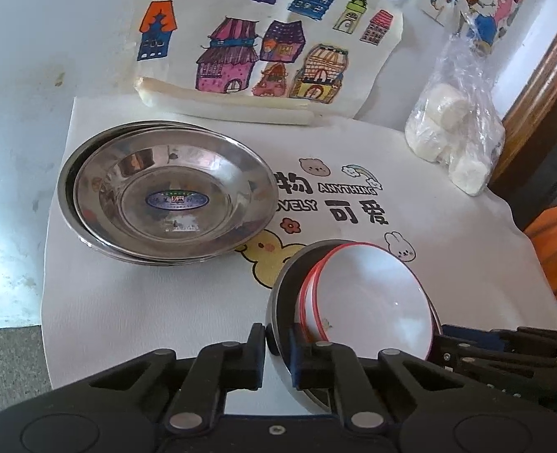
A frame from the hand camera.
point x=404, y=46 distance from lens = 41 centimeters
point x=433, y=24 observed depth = 38 centimeters
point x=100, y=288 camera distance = 18 centimeters
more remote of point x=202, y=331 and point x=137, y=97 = point x=137, y=97
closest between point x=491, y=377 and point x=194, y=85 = point x=491, y=377
